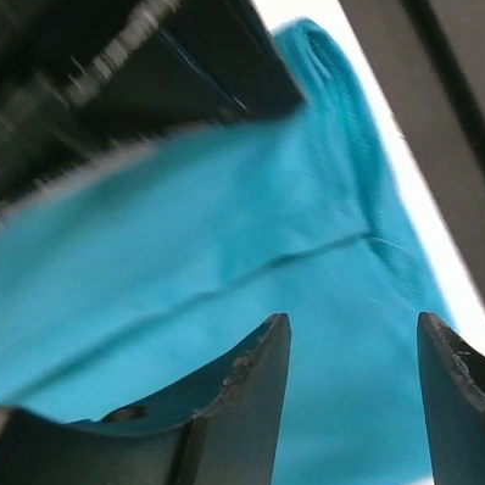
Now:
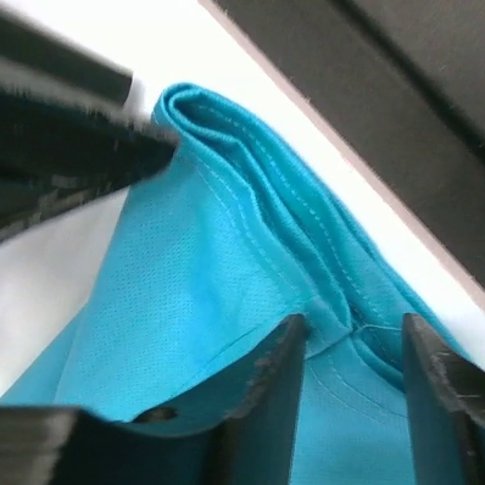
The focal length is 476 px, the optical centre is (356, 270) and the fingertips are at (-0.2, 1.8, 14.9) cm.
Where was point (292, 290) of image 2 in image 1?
[332, 193]
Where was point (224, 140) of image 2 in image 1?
[324, 72]
